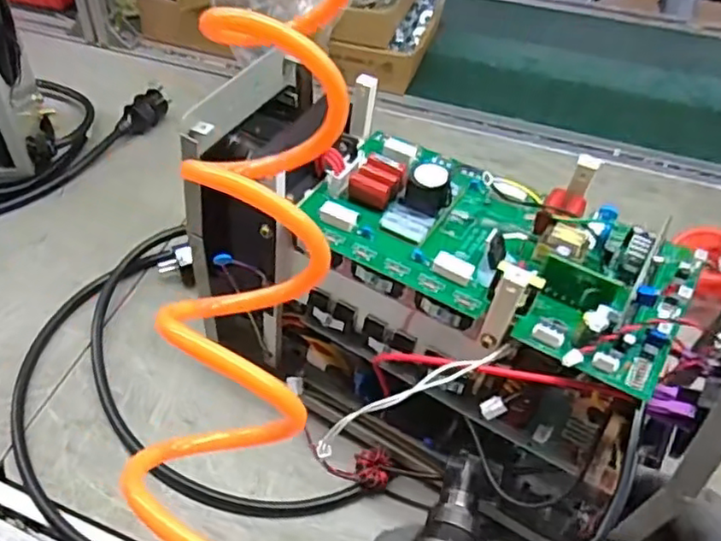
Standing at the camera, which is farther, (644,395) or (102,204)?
(102,204)

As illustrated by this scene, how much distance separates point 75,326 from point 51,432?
11.1 cm

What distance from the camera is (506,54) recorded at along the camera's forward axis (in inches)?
37.17

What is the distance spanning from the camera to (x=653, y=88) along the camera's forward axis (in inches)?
35.21

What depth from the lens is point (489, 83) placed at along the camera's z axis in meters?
0.893

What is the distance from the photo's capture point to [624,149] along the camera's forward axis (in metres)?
0.814

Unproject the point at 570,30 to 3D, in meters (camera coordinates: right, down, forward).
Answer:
(0.298, -0.347, 1.009)

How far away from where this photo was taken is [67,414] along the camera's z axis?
1.656ft

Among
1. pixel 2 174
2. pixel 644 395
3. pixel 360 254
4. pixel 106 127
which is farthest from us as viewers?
pixel 106 127

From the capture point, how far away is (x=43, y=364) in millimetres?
536

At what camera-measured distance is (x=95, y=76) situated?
32.19 inches

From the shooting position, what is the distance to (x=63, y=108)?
2.571 ft

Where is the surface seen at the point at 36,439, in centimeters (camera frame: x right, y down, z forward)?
(-27.1, 14.1, 48.8)

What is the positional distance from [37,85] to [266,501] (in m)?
0.600

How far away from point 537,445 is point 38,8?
0.965 meters

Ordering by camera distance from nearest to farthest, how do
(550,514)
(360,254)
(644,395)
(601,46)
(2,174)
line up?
(644,395) → (360,254) → (550,514) → (2,174) → (601,46)

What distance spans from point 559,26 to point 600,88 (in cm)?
17.6

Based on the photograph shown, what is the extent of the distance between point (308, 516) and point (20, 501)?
228 mm

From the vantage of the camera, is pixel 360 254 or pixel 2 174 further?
pixel 2 174

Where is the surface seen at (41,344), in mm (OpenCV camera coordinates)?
(-296, 68, 549)

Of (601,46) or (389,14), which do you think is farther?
(601,46)

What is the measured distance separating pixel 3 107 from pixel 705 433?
66.2 cm

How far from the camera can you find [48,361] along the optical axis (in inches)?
21.23
